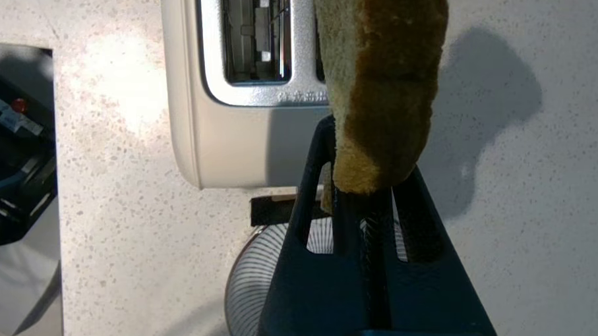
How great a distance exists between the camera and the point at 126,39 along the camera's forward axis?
32.3 centimetres

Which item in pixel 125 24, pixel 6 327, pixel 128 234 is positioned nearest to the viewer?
pixel 125 24

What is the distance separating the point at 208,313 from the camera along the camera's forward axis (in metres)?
0.404

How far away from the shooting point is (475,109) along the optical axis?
39.4 centimetres

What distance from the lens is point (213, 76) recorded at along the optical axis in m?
0.193

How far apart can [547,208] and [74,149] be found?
0.454 metres

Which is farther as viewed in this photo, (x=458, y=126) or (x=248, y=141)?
(x=458, y=126)

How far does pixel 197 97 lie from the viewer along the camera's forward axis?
194 millimetres

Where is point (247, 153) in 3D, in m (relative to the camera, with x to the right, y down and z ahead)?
(-0.025, -0.007, 0.204)

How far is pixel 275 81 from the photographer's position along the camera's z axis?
0.196 metres

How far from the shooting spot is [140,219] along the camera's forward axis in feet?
1.221

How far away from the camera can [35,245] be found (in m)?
0.941

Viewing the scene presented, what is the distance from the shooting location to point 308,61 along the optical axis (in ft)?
0.637

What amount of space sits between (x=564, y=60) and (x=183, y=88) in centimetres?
37.5

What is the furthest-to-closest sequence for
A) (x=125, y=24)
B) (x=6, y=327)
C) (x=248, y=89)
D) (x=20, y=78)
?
(x=6, y=327), (x=20, y=78), (x=125, y=24), (x=248, y=89)

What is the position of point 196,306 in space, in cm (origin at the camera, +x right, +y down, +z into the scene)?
(-9.5, 12.8, 40.1)

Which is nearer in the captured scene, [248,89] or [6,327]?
[248,89]

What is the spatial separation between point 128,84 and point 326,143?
265mm

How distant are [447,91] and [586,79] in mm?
150

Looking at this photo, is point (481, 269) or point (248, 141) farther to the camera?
point (481, 269)

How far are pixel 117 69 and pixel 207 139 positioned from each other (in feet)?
0.575

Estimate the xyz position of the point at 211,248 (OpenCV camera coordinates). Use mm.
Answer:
(-79, 73, 389)

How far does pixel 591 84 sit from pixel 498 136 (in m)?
0.110
